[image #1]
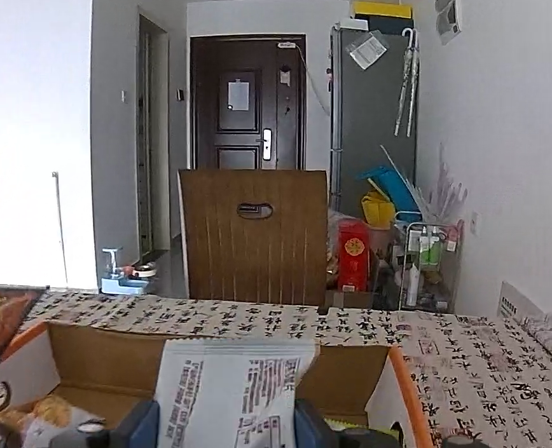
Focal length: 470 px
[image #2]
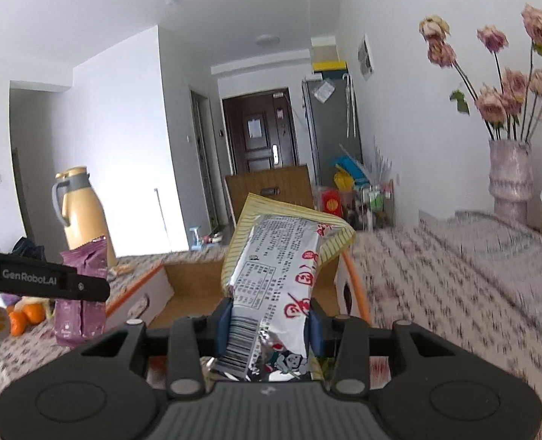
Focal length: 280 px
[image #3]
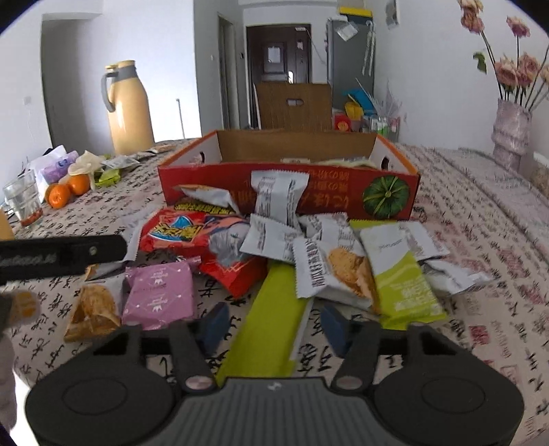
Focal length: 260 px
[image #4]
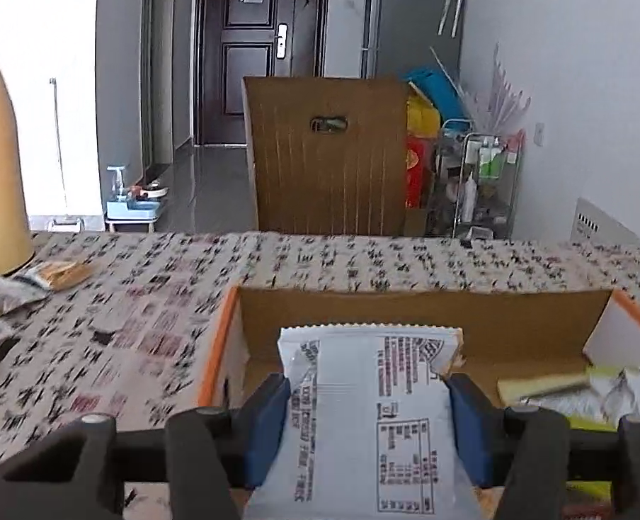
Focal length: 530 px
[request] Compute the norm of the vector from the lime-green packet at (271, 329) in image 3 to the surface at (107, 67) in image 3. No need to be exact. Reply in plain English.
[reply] That's roughly 0.8 m.
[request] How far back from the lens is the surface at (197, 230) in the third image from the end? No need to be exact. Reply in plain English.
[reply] Estimated at 3.2 m.
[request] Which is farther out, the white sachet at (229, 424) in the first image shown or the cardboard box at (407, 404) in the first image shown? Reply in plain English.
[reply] The more distant is the cardboard box.
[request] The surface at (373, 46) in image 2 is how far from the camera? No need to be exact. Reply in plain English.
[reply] Roughly 1.7 m from the viewpoint.
